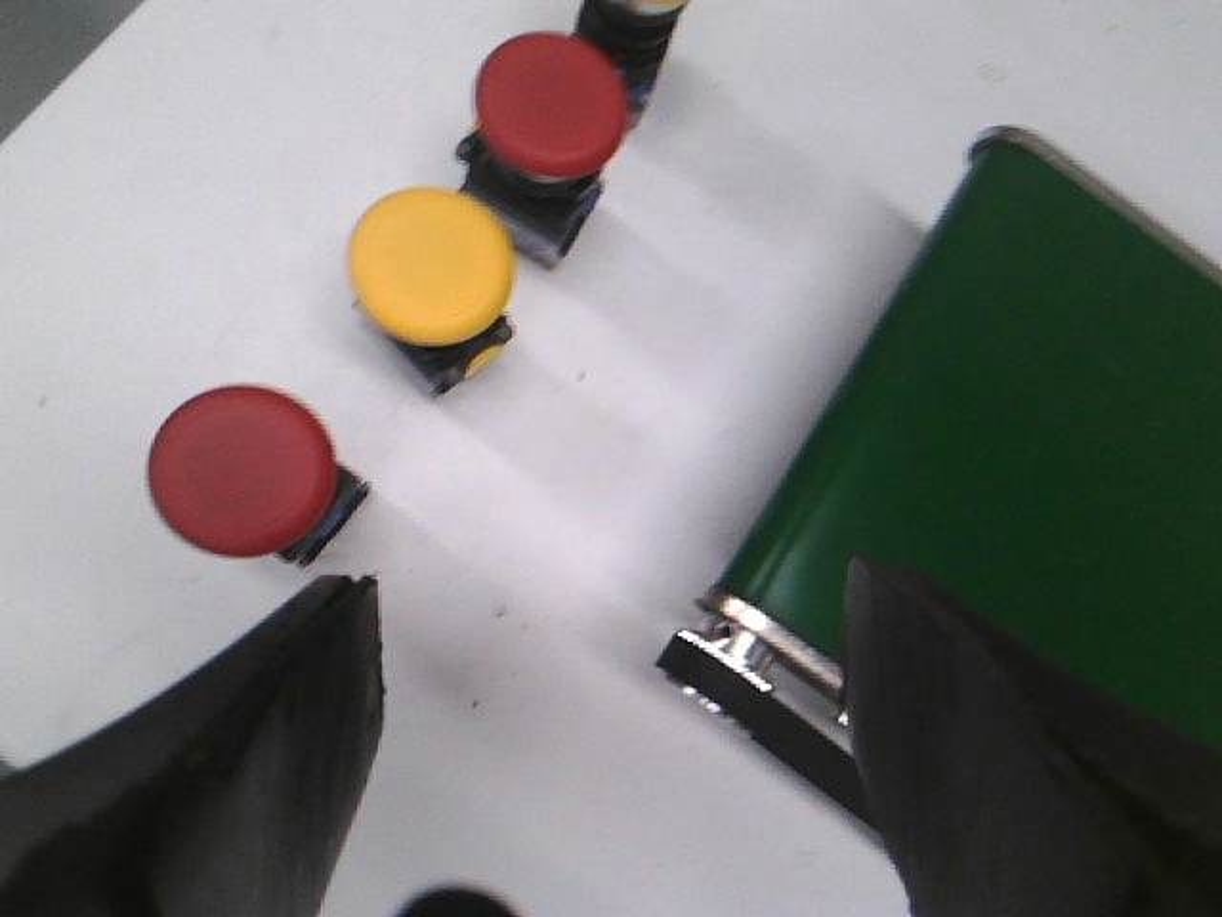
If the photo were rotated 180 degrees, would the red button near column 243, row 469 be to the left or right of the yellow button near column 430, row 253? right
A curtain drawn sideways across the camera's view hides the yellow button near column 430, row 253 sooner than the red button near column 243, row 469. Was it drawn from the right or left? right
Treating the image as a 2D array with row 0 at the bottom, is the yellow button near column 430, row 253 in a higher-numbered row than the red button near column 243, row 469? yes
